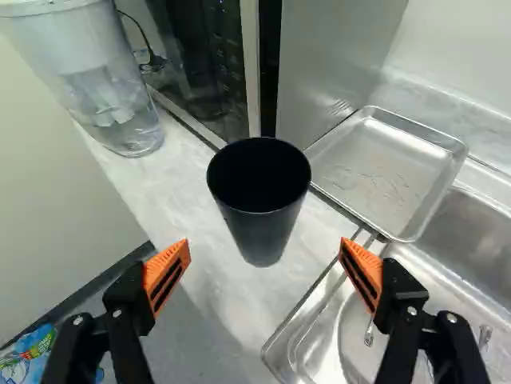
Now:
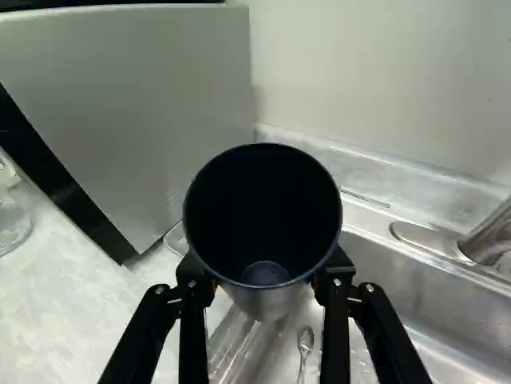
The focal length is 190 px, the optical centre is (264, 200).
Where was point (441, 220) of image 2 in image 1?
out of view
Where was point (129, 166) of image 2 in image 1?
[306, 80]
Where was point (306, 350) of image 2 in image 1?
hidden
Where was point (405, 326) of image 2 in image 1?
[486, 296]
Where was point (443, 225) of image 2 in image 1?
out of view
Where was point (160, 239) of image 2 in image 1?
hidden
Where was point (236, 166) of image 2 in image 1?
moved
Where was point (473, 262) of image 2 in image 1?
out of view
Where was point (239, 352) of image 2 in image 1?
hidden
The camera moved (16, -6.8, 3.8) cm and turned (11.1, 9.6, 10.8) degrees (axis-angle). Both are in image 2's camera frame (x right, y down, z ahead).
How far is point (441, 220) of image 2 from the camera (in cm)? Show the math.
Same point in image 1: out of view, so can't triangulate
Depth ≈ 39.5 cm
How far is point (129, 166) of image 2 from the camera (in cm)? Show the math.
Same point in image 1: (306, 80)
Lens distortion: small
Without the rotation = (306, 80) rotated by (-11.1, -9.6, -10.8) degrees = (254, 125)
Disparity in x = 254 - 129 = 125 px
Pixels from centre = 254 - 264 = -10 px
Depth = (focal length · move right - pixels from centre · move ahead) / disparity = (190 · 16 - (-10) · 3.8) / 125 = (3040 - (-38)) / 125 = 3078 / 125 = 24.6 cm
